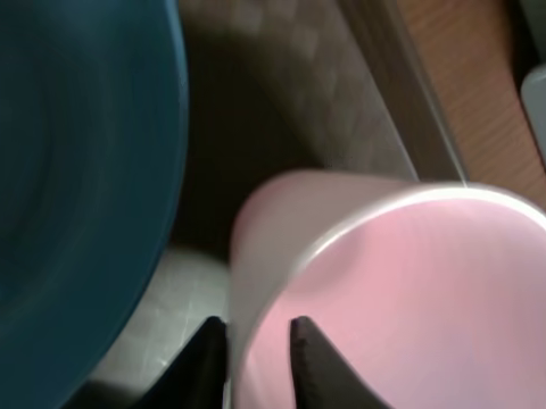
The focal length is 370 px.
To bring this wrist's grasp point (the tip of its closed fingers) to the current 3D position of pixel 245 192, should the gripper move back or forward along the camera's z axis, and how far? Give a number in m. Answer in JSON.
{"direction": "forward", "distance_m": 0.052}

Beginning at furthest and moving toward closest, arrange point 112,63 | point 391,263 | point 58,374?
point 391,263 > point 112,63 > point 58,374

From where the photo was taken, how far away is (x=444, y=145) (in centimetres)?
18.0

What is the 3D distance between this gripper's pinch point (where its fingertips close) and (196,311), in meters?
0.056

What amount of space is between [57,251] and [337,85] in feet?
0.408

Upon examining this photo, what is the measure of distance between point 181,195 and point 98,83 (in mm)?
48

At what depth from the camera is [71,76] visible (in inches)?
4.66

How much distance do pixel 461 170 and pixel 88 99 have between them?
0.550ft

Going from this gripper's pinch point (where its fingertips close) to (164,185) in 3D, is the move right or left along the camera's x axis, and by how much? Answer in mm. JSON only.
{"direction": "left", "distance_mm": 22}

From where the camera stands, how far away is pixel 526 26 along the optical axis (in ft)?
0.619

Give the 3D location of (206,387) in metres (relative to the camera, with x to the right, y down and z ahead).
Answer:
(-0.012, 0.032, 0.064)

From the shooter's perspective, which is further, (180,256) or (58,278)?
(180,256)

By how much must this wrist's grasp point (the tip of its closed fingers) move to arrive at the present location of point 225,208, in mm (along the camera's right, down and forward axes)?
(-13, -32, 50)

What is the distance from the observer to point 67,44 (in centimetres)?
11.6

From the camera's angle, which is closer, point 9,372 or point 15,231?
point 9,372

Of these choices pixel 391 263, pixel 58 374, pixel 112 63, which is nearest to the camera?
pixel 58 374

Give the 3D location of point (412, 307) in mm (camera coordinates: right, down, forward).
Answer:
(48, 36, 131)

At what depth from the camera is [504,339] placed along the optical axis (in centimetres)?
11.1

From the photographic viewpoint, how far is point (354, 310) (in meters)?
0.142

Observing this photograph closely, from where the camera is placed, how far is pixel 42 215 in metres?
0.121

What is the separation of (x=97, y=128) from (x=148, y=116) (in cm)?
3.1

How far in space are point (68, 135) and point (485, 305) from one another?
144 mm

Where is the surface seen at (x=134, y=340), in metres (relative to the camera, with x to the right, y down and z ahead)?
(-0.053, 0.052, 0.138)

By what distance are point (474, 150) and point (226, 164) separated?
12.6 cm

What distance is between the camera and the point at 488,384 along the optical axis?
0.361 ft

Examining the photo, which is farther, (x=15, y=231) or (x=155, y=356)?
(x=155, y=356)

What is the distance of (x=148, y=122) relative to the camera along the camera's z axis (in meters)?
0.100
